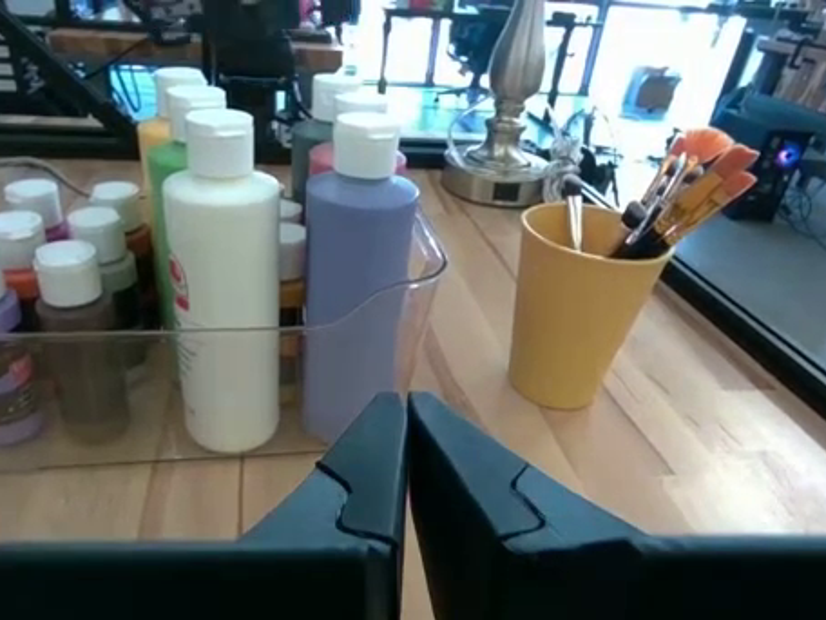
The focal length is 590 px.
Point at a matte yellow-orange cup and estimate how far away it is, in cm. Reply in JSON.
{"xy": [584, 290], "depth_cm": 30.2}
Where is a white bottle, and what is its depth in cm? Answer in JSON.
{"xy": [221, 198], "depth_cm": 22.9}
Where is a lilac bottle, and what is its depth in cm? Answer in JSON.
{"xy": [361, 200], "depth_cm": 24.2}
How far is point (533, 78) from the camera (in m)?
0.618
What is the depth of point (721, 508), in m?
0.296
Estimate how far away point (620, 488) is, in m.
0.304
